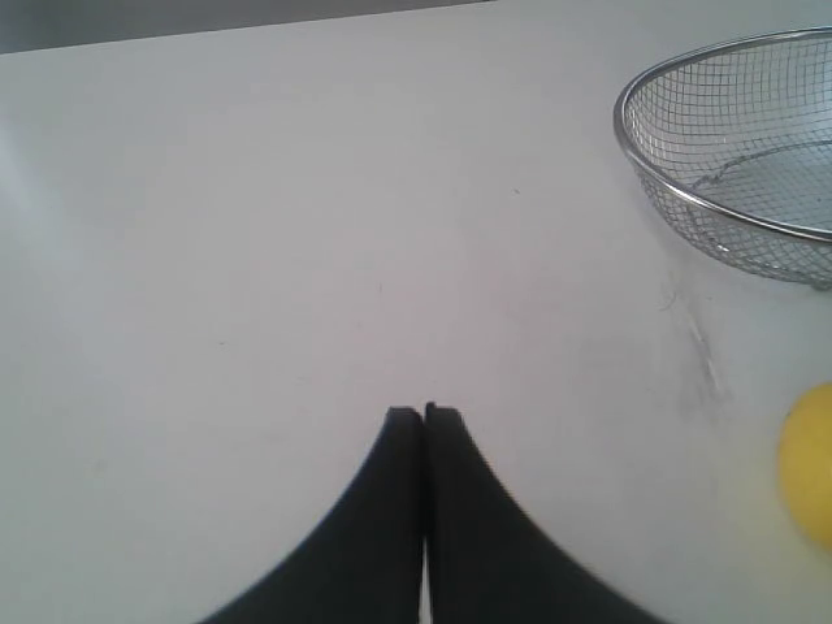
Relative to the lemon, tell me if the basket at <627, 130> is right or left in the image.
Left
How does the lemon compare with the basket at <627, 130> in distance from the camera? Answer closer or farther.
Closer
Does the lemon need to move down or up in the image so that it reaches the basket at <627, 130>?
Up
